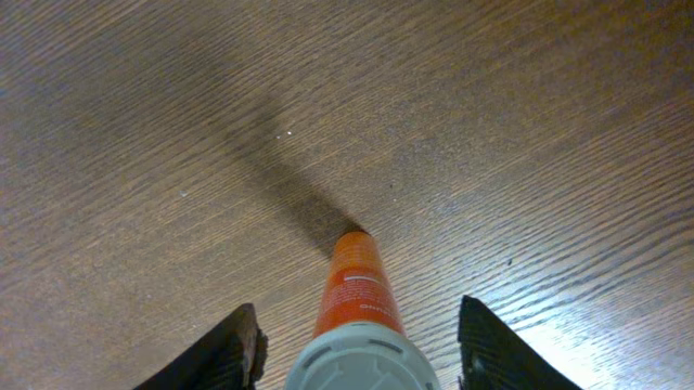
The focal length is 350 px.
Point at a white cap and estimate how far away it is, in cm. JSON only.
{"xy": [362, 356], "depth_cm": 7.2}
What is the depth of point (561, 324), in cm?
20.9
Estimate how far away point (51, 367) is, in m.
0.22
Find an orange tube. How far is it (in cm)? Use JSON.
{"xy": [358, 294], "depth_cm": 10.2}
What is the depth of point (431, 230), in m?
0.21
